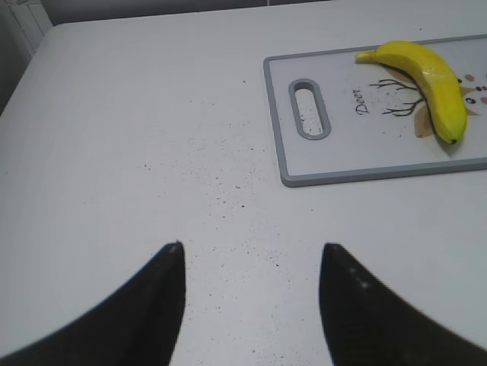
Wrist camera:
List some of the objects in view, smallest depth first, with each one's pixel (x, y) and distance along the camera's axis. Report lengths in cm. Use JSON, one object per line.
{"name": "yellow banana", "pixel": [440, 88], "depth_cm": 42.9}
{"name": "gray cutting board", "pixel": [374, 124], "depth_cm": 44.3}

